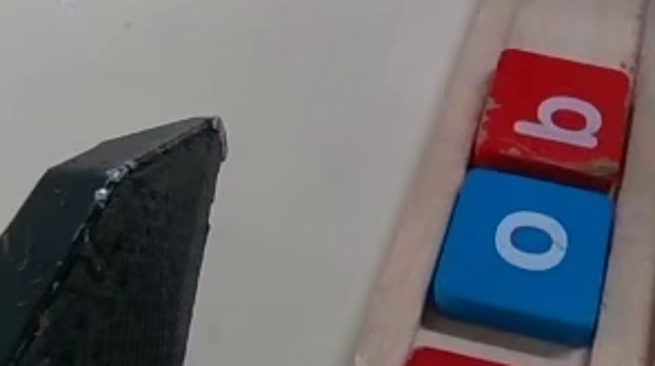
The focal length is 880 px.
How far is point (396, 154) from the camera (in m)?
0.199
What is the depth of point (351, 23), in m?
0.228
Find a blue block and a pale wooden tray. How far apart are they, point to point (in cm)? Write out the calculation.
Blue block: at (525, 240), depth ≈ 17.3 cm
Pale wooden tray: at (638, 18), depth ≈ 22.8 cm
Offset in the image plane ≈ 5.9 cm
Depth offset = 22.8 - 17.3 = 5.5 cm
Straight-line distance = √(offset in the image plane² + depth offset²) = √(5.9² + 5.5²) = 8.1 cm
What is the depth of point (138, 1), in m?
0.231
